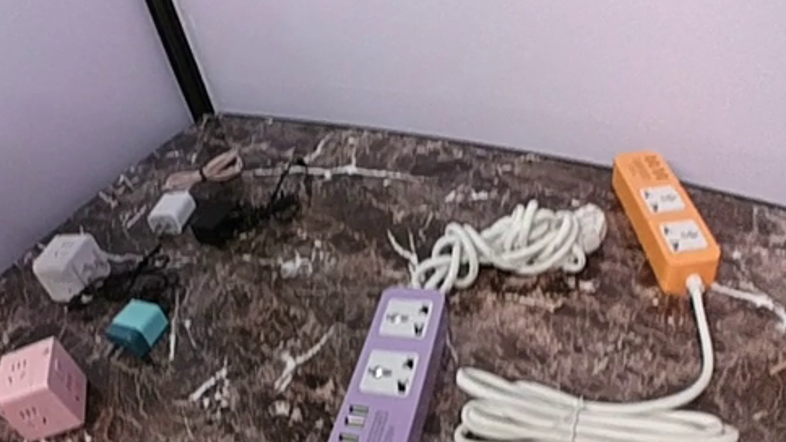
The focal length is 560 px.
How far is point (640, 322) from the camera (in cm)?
36.4
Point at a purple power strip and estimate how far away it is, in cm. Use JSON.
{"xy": [374, 439], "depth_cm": 32.4}
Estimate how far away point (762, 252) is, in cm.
37.1
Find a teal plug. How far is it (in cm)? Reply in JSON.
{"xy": [140, 325], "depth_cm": 47.1}
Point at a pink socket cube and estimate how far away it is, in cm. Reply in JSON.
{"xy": [38, 387], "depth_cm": 39.4}
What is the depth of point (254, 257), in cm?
54.7
